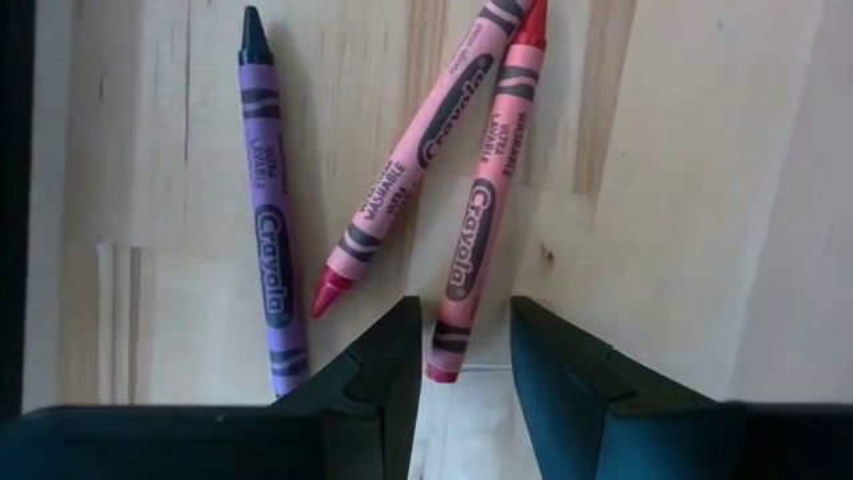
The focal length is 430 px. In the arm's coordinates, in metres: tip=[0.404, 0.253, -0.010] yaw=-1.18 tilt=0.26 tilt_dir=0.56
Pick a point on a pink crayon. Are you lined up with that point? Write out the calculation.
Pink crayon: pixel (525, 54)
Spot straight below the gripper: (469, 318)
Gap right in the picture: about 0.013 m
Gap up in the picture: about 0.062 m
Picture right, in the arm's axes = (cos(yaw), sin(yaw)) = (cos(-1.18), sin(-1.18)) = (0.381, -0.925)
Picture up, in the arm's axes = (-sin(yaw), cos(yaw)) = (0.925, 0.381)
Move = gap right * picture right + gap up * picture up = 0.013 * (0.381, -0.925) + 0.062 * (0.925, 0.381) = (0.062, 0.012) m
Goal = tip + move = (0.404, 0.253) + (0.062, 0.012) = (0.466, 0.265) m
Distance to move = sqrt(0.062^2 + 0.012^2) = 0.063 m
Lined up (within 0.02 m)? 0.063 >= 0.02, so no
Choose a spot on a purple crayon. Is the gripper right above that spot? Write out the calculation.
Purple crayon: pixel (259, 82)
Spot straight below the gripper: (469, 318)
Gap right in the picture: about -0.046 m
Gap up in the picture: about 0.056 m
Picture right, in the arm's axes = (cos(yaw), sin(yaw)) = (cos(-1.18), sin(-1.18)) = (0.381, -0.925)
Picture up, in the arm's axes = (-sin(yaw), cos(yaw)) = (0.925, 0.381)
Move = gap right * picture right + gap up * picture up = -0.046 * (0.381, -0.925) + 0.056 * (0.925, 0.381) = (0.034, 0.064) m
Goal = tip + move = (0.404, 0.253) + (0.034, 0.064) = (0.438, 0.317) m
Distance to move = sqrt(0.034^2 + 0.064^2) = 0.072 m
Lined up (within 0.02 m)? 0.072 >= 0.02, so no
